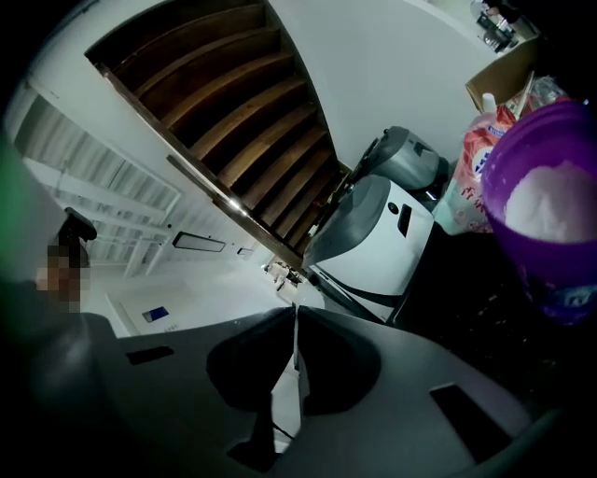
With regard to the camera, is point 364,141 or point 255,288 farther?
point 255,288

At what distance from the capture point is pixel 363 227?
17.38 inches

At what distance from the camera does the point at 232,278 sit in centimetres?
316.4

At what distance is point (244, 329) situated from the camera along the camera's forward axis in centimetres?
6.5

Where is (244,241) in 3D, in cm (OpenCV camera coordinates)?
(-164.7, 10.6, 432.1)

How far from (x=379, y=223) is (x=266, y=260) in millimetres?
4889

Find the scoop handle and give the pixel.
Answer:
[286,392]

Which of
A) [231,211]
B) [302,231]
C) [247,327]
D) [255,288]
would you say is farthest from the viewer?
[255,288]

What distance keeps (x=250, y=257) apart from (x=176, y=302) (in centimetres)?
349.5

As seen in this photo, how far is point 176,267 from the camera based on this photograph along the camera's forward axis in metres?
1.943

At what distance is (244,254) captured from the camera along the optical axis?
13.724 ft

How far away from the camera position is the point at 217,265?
314.2 cm

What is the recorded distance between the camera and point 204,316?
5.372 ft

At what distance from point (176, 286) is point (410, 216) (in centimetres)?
263.7

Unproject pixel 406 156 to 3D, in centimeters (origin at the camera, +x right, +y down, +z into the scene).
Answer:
(68.3, -50.9, 67.1)

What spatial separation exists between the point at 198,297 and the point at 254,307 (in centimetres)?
127.0

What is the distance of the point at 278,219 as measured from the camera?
1.517m

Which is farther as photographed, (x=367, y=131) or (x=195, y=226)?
(x=195, y=226)
